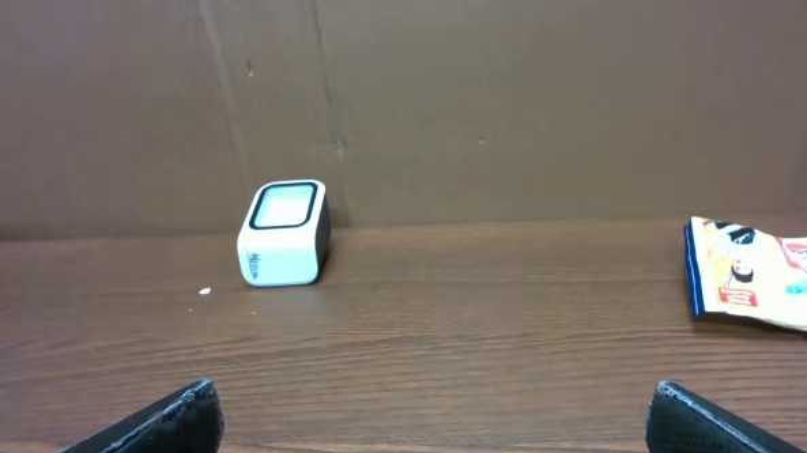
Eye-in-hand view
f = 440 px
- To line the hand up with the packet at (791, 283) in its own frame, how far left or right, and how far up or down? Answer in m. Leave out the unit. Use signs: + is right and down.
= (0.307, 0.116)
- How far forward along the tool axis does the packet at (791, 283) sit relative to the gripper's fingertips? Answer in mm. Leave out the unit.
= 257
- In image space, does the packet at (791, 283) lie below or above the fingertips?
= above
